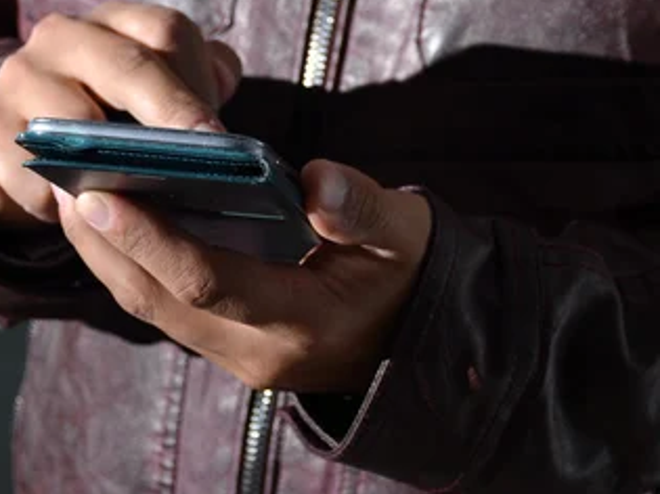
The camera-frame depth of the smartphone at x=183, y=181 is 102.2 cm.
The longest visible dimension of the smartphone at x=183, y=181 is 12.9 cm.
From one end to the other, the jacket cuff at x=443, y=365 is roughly 13.3 cm.
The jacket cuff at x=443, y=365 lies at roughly 115.5 cm from the camera.
